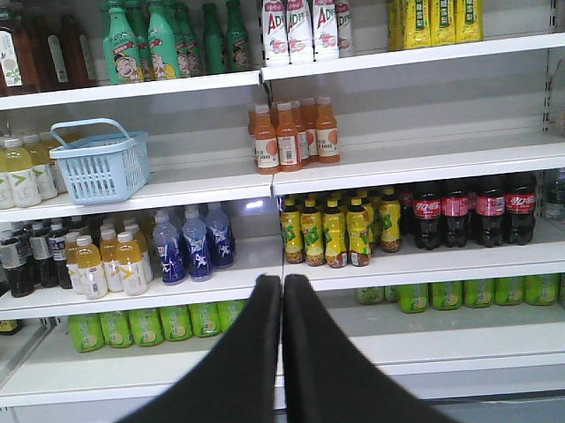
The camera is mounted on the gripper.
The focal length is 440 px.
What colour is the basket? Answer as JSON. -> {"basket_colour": "light blue"}
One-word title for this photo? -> Shelves
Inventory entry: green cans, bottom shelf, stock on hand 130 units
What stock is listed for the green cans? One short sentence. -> The listed stock is 130 units.
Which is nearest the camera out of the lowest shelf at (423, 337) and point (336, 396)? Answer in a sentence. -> Out of the lowest shelf at (423, 337) and point (336, 396), closest to the camera is point (336, 396).
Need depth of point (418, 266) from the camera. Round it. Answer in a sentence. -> Point (418, 266) is at a depth of 1.2 m.
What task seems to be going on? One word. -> Stocking
